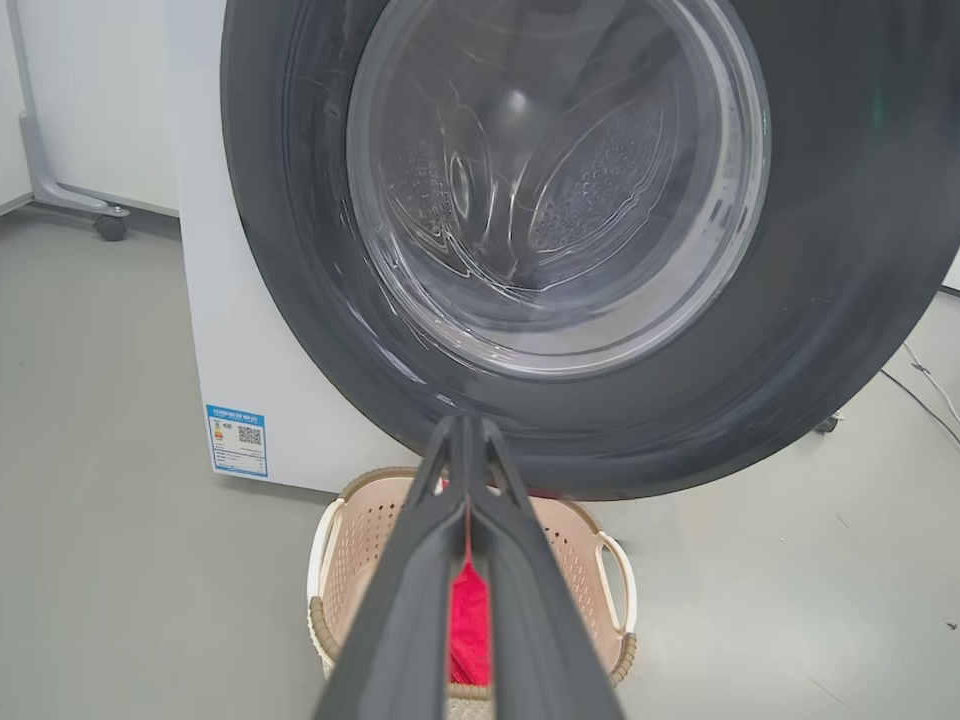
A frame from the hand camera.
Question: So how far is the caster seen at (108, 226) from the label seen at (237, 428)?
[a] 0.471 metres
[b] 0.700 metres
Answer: b

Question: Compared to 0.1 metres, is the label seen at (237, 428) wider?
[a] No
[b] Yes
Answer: a

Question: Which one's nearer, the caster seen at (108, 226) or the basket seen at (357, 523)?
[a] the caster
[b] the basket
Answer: b

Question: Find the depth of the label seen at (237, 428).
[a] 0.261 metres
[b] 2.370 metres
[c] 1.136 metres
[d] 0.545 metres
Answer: d

